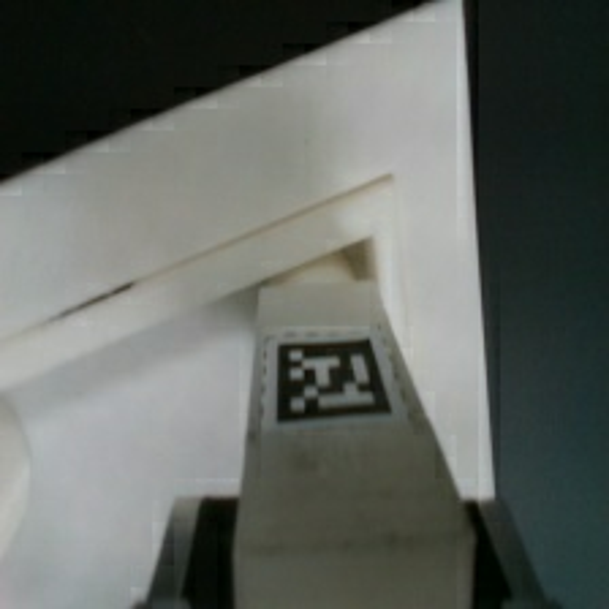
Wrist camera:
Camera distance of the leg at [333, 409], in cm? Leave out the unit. 7.3
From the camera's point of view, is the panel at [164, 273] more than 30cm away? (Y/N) N
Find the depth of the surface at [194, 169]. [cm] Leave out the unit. 10.4
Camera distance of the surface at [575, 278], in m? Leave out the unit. 0.146
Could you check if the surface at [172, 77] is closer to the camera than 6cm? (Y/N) N
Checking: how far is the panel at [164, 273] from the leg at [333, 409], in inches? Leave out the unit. 2.2
